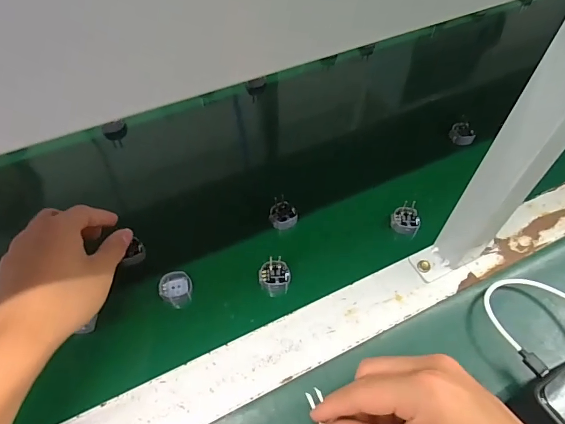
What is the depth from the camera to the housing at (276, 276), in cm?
38.0
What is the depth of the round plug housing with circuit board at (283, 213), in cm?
42.5
